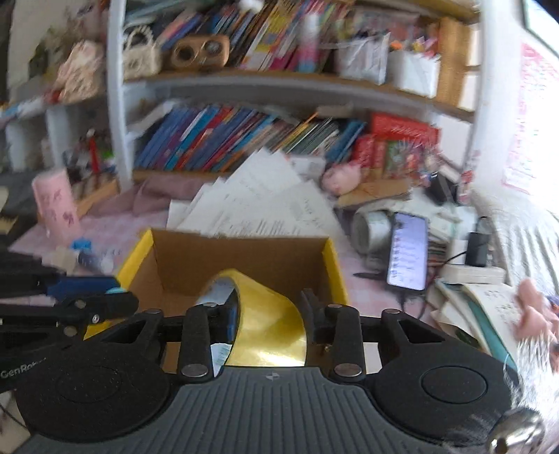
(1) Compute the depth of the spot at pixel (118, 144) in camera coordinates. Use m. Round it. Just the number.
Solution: 0.62
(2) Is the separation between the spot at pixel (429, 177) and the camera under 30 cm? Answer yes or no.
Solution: No.
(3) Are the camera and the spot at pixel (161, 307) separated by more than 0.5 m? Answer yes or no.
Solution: No.
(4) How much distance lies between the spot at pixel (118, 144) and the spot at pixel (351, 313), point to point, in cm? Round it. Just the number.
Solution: 75
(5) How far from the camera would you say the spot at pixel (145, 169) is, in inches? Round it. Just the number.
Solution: 29
